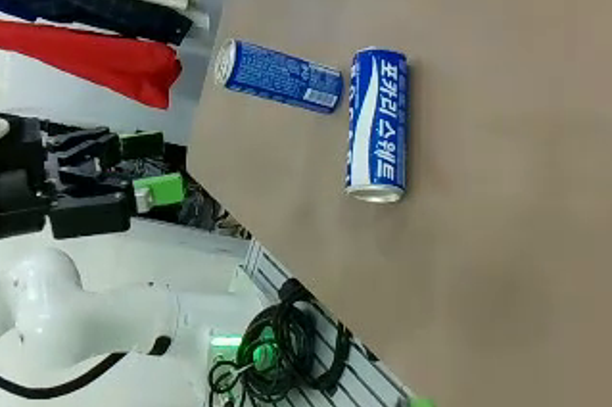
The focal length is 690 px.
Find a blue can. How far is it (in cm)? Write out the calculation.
Location: (376, 73)
Endpoints: (375, 200), (380, 48)
Size in pixels = √((380 − 375)² + (200 − 48)²) = 152 px
True size ≈ 13.7 cm
Depth = focal length × true size ÷ size in pixels = 690 × 13.7 ÷ 152 = 62.2 cm
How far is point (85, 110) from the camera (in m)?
2.817
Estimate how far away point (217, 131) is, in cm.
108.9
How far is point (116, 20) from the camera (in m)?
2.095
